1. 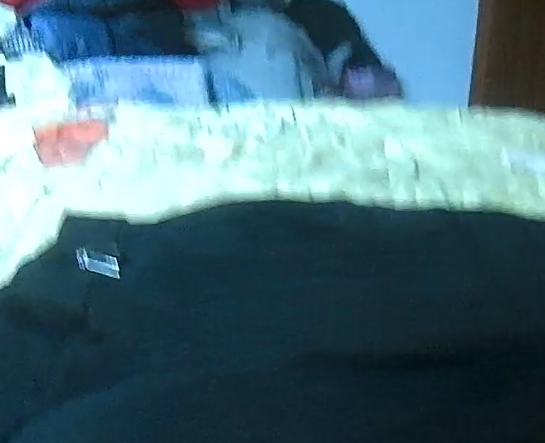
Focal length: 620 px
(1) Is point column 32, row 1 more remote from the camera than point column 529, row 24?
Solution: No.
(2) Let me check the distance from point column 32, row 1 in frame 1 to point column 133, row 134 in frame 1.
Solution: Approximately 152.4 centimetres.
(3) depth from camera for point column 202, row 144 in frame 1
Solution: Approximately 55.6 centimetres.
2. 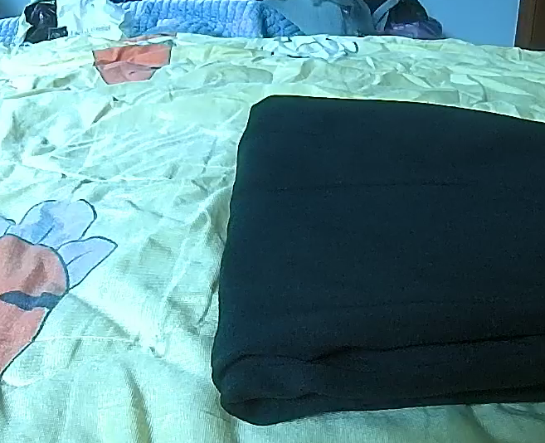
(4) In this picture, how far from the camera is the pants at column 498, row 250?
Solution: Approximately 20.9 centimetres.
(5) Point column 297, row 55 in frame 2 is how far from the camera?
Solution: Approximately 60.7 centimetres.
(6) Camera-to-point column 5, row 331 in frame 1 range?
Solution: Approximately 25.2 centimetres.
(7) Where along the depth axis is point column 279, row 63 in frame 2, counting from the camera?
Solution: Approximately 57.0 centimetres.
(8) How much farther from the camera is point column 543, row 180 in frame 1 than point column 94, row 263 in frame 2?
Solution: 23.6 centimetres.
